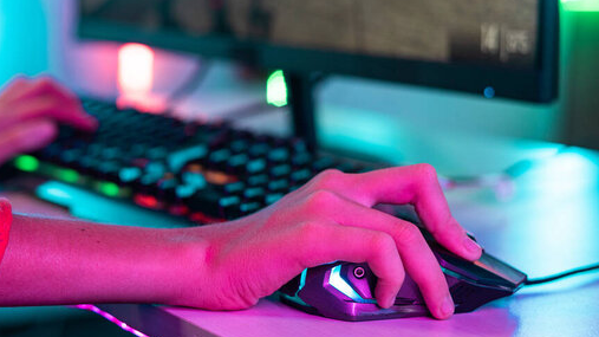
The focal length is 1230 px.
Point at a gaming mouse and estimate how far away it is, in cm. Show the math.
Position in the image: (360, 285)
Endpoints: (282, 297), (526, 276)
Size in the image = √((526 − 282)² + (297 − 276)²) = 245 px
Physical size ≈ 14.2 cm
Distance from the camera = focal length × physical size ÷ size in the image = 1230 × 14.2 ÷ 245 = 71.3 cm
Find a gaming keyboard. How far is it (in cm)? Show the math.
Position in the image: (182, 163)
Endpoints: (19, 156), (381, 167)
Size in the image = √((381 − 19)² + (167 − 156)²) = 362 px
Physical size ≈ 27.5 cm
Distance from the camera = focal length × physical size ÷ size in the image = 1230 × 27.5 ÷ 362 = 93.4 cm
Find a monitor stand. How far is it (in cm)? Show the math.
Position in the image: (304, 104)
Endpoints: (300, 72), (313, 150)
Size in the image = √((313 − 300)² + (150 − 72)²) = 79 px
Physical size ≈ 7.5 cm
Distance from the camera = focal length × physical size ÷ size in the image = 1230 × 7.5 ÷ 79 = 116.8 cm
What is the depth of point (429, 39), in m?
1.00
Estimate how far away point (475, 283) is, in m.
0.72
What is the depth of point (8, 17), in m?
1.55
